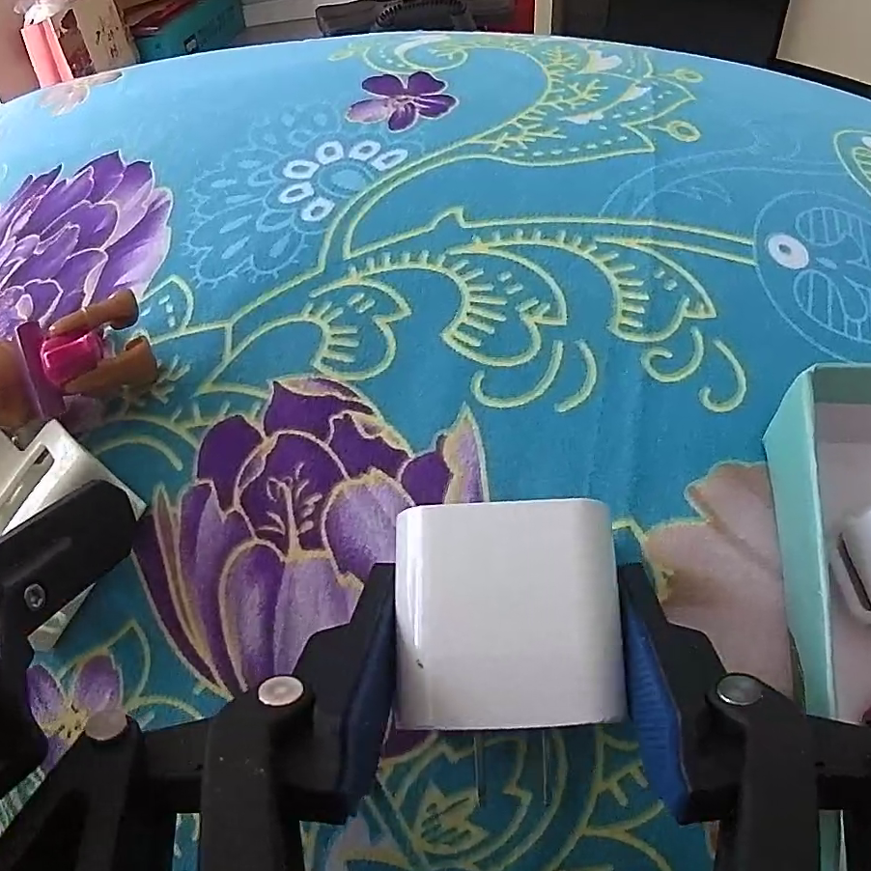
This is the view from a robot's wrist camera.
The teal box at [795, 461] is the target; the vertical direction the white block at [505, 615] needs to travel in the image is up.
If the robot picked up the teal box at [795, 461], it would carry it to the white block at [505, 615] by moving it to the left in the frame.
